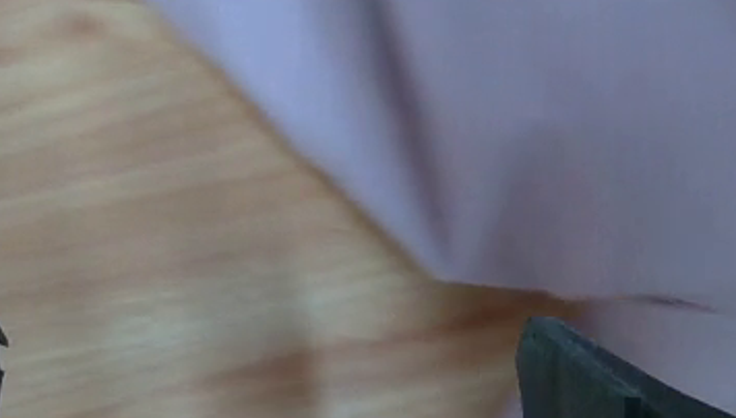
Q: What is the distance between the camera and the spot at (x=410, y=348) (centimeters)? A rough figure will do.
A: 27 cm
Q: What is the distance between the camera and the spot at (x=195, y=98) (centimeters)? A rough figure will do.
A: 26 cm
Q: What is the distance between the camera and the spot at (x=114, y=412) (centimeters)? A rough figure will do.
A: 24 cm
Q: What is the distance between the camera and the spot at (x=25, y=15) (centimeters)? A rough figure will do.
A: 25 cm
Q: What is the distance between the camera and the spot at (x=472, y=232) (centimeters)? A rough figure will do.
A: 24 cm
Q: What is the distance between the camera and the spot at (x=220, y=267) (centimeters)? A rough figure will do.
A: 25 cm
